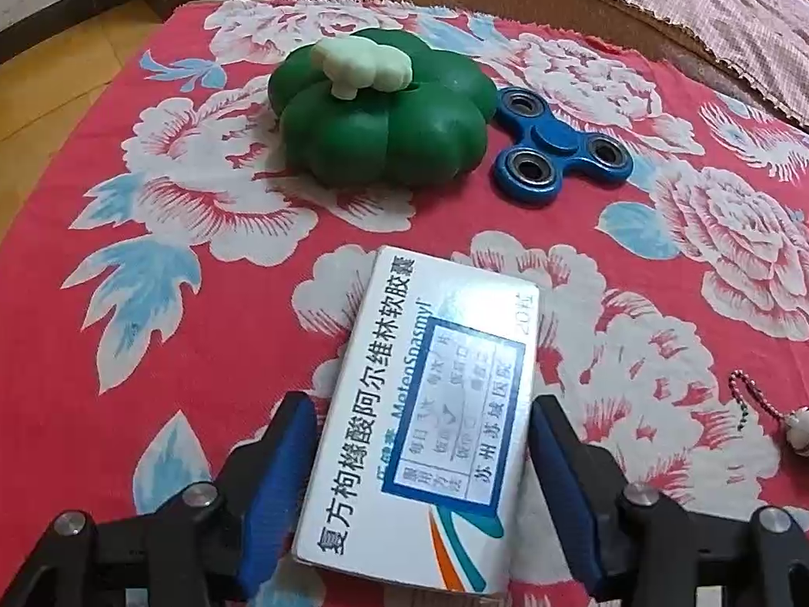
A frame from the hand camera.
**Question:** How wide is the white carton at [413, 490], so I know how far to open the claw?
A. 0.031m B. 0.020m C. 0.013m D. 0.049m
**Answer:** D

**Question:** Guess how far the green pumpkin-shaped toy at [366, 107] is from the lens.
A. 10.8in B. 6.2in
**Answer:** B

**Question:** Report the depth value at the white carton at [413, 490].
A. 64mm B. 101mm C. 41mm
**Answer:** B

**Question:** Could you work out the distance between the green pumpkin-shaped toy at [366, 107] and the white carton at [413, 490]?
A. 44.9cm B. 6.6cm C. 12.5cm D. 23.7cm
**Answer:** C

